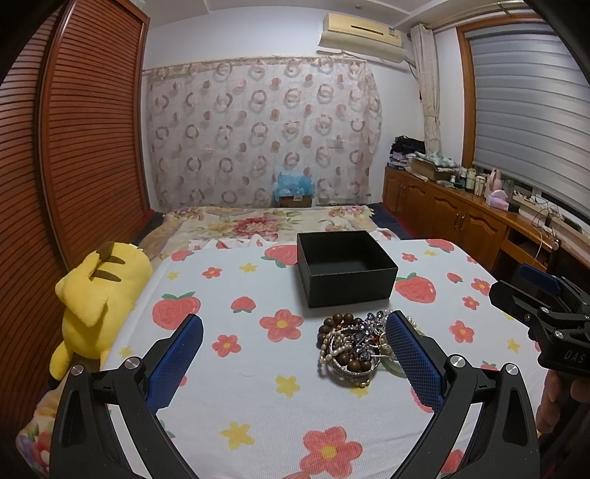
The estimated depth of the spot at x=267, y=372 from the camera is 0.220 meters.
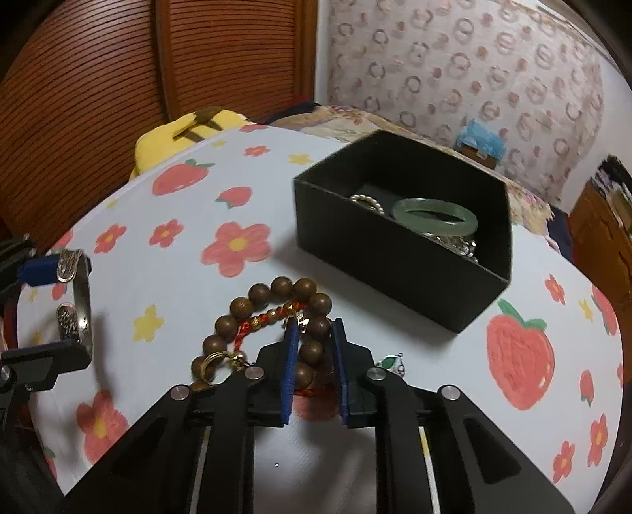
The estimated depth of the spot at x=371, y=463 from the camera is 0.088 meters.
